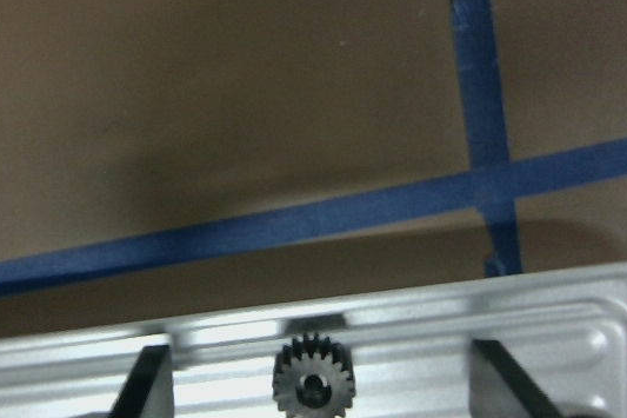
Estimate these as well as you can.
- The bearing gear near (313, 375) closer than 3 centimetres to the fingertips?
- Yep
